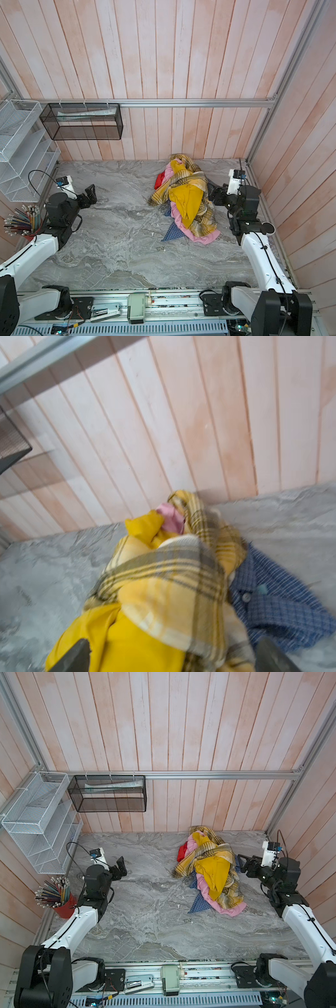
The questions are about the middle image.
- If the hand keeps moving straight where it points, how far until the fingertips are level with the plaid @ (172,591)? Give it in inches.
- Approximately 3.2 in.
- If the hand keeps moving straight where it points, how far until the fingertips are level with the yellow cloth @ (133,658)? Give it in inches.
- Approximately 2.1 in.
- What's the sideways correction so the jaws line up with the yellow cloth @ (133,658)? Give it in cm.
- Left by 3.2 cm.
